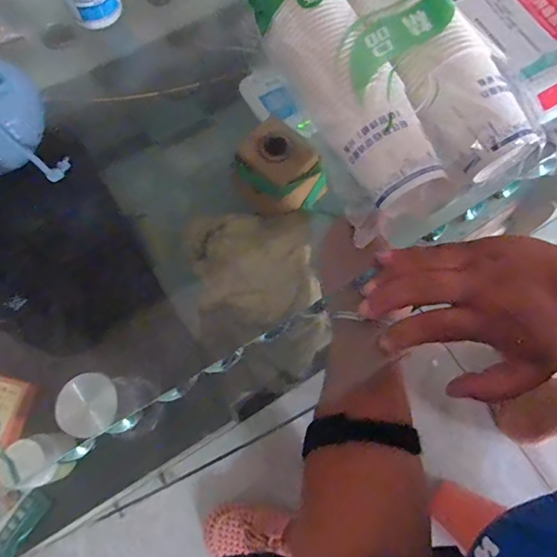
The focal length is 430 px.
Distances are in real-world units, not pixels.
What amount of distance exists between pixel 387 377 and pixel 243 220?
9.73 inches

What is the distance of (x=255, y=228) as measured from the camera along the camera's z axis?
0.51 metres

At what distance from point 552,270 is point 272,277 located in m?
0.25

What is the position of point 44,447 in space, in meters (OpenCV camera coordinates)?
(-0.201, 0.144, 0.370)

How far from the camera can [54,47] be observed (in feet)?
1.69

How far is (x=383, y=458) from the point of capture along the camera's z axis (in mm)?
342

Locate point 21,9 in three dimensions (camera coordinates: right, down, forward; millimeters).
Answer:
(-306, -321, 475)

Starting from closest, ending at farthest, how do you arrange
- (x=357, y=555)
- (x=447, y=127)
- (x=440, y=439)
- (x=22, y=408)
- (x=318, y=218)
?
(x=357, y=555) < (x=447, y=127) < (x=22, y=408) < (x=318, y=218) < (x=440, y=439)

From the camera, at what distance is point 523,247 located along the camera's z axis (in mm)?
321

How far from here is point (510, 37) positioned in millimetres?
386

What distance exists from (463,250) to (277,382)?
0.26m

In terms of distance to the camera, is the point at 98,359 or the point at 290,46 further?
the point at 98,359

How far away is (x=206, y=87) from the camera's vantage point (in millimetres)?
628

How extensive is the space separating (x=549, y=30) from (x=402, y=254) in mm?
247

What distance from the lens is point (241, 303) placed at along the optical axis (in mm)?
476

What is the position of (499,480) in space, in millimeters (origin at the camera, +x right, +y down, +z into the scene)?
(358, 327, 761)

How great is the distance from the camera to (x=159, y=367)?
454 millimetres

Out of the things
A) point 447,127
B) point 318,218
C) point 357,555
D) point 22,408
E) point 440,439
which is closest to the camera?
point 357,555

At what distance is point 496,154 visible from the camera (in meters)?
0.32

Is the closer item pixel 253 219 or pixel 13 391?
pixel 13 391

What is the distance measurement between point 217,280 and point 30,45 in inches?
15.27

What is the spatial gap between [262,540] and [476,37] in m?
0.69

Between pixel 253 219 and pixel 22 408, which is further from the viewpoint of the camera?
pixel 253 219
